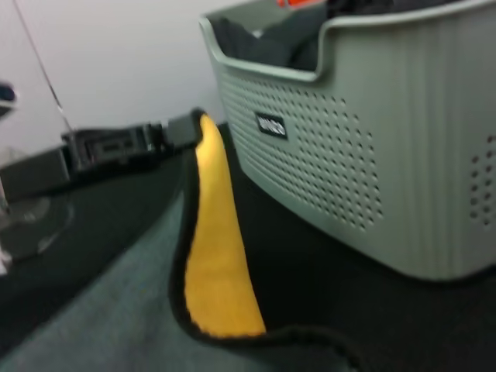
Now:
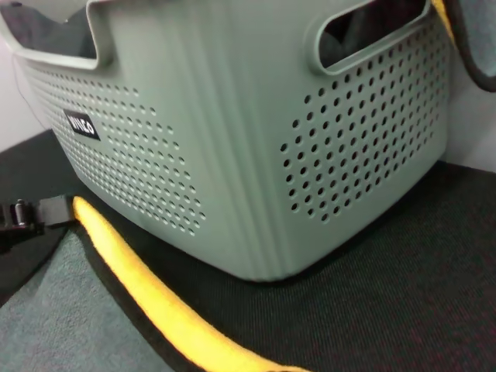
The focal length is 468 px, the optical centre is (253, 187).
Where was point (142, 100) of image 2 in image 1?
[347, 109]
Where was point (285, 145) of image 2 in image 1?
[477, 157]
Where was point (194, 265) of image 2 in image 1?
[356, 258]
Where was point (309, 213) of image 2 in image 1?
[485, 223]
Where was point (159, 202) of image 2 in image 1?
[334, 198]
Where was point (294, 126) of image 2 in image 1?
[488, 141]
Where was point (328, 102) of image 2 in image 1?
out of view
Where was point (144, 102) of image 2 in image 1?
[349, 111]
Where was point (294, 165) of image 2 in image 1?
[481, 177]
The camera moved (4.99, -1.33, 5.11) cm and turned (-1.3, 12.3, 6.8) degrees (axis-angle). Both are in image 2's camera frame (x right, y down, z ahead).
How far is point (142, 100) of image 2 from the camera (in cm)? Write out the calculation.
In image 1: (347, 109)
Lens distortion: small
Without the rotation = (347, 109) rotated by (1.3, -12.3, -6.8) degrees = (235, 95)
Disparity in x = 235 - 142 = 93 px
Pixels from centre = 235 - 253 = -18 px
Depth = (focal length * move right - pixels from centre * move ahead) / disparity = (468 * 4.99 - (-18) * 5.11) / 93 = (2335.32 - (-91.98)) / 93 = 2427.3 / 93 = 26.1 cm
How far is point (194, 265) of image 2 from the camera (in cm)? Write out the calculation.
In image 1: (356, 258)
Lens distortion: small
Without the rotation = (356, 258) rotated by (1.3, -12.3, -6.8) degrees = (261, 239)
Disparity in x = 261 - 194 = 67 px
Pixels from centre = 261 - 253 = 8 px
Depth = (focal length * move right - pixels from centre * move ahead) / disparity = (468 * 4.99 - 8 * 5.11) / 67 = (2335.32 - 40.88) / 67 = 2294.44 / 67 = 34.2 cm
